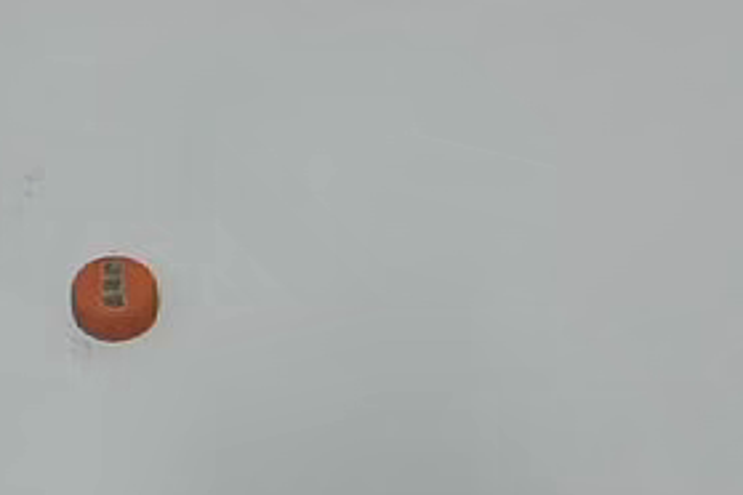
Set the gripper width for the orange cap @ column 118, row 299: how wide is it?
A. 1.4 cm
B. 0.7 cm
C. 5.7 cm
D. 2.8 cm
D. 2.8 cm
